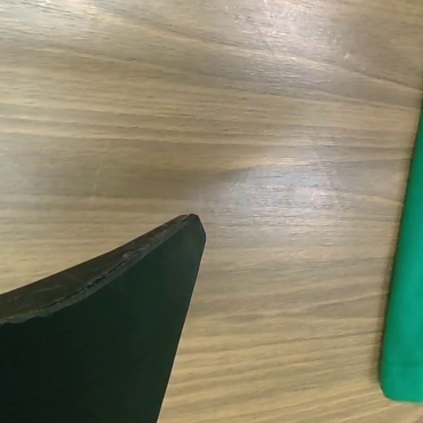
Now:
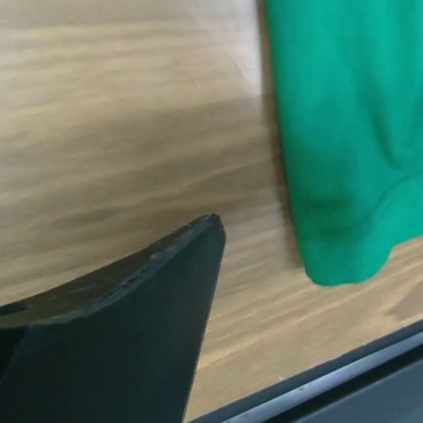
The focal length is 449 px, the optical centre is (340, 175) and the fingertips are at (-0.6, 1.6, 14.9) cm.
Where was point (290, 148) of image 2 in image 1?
[397, 297]
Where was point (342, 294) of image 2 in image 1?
[376, 406]
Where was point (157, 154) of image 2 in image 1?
[297, 285]
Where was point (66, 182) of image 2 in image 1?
[241, 294]
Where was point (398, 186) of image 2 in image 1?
out of view
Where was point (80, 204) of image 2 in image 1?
[243, 309]
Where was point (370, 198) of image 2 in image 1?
out of view
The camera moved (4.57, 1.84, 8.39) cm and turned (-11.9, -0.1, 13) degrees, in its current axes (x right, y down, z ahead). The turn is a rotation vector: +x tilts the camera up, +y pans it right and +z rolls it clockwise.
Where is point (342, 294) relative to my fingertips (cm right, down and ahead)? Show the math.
In image 1: (376, 406)
Lens distortion: small
Corrected for the turn = (376, 406) rotated by (11.9, 0.1, -13) degrees = (411, 286)
Shift in x = 411 - 342 = 69 px
Pixels from centre = 411 - 340 = 71 px
Depth = (focal length · move right - pixels from centre · move ahead) / shift = (449 · 4.57 - 71 · 8.39) / 69 = (2051.93 - 595.69) / 69 = 1456.24 / 69 = 21.1 cm
Right of the camera = (x - centre x) · depth / focal length = (342 - 340) · 21.1 / 449 = 0.1 cm
Down from the camera = (y - centre y) · depth / focal length = (294 - 175) · 21.1 / 449 = 5.6 cm
From the fingertips = (right, down, depth) - fingertips = (0.1, 5.6, 21.1) - (-0.6, 1.6, 14.9) = (0.7, 4.0, 6.2) cm
If I closed now, would that point be between the fingertips? no
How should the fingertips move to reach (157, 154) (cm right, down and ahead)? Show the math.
In image 1: (297, 285)
Lens distortion: small
Corrected for the turn = (297, 285) rotated by (11.9, 0.1, -13) degrees = (314, 197)
Shift in x = 314 - 157 = 157 px
Pixels from centre = 314 - 340 = -26 px
Depth = (focal length · move right - pixels from centre · move ahead) / shift = (449 · 4.57 - (-26) · 8.39) / 157 = (2051.93 - (-218.14)) / 157 = 2270.07 / 157 = 14.5 cm
Right of the camera = (x - centre x) · depth / focal length = (157 - 340) · 14.5 / 449 = -5.9 cm
Down from the camera = (y - centre y) · depth / focal length = (154 - 175) · 14.5 / 449 = -0.7 cm
From the fingertips = (right, down, depth) - fingertips = (-5.9, -0.7, 14.5) - (-0.6, 1.6, 14.9) = (-5.3, -2.3, -0.4) cm
If I closed now, would that point be between the fingertips? no
